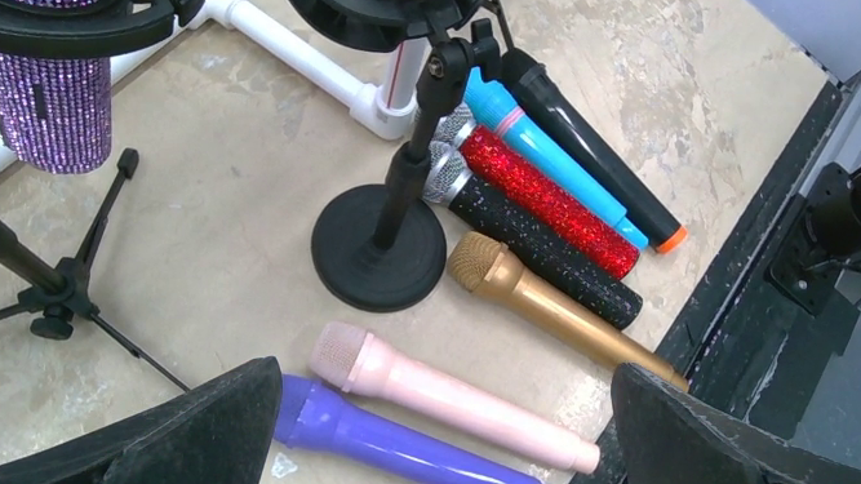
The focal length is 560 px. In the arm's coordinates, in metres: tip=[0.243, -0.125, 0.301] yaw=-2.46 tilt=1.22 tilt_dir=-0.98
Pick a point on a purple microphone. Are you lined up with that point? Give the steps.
Purple microphone: at (416, 452)
Spot straight below the gripper: (364, 447)
Offset right in the picture ≈ 0.036 m
Offset up in the picture ≈ -0.002 m
Picture right, in the arm's axes = (cos(yaw), sin(yaw)) = (cos(-2.46), sin(-2.46)) = (-0.777, -0.630)
Picture up, in the arm's axes = (-sin(yaw), cos(yaw)) = (0.630, -0.777)
Move = offset right × picture right + offset up × picture up = 0.036 × (-0.777, -0.630) + (-0.002) × (0.630, -0.777) = (-0.029, -0.021) m
Goal = tip + move = (0.243, -0.125) + (-0.029, -0.021) = (0.214, -0.146) m
Distance to move = √((-0.029)² + (-0.021)²) = 0.036 m
Lined up (within 0.02 m)? 0.036 ≥ 0.02, so no
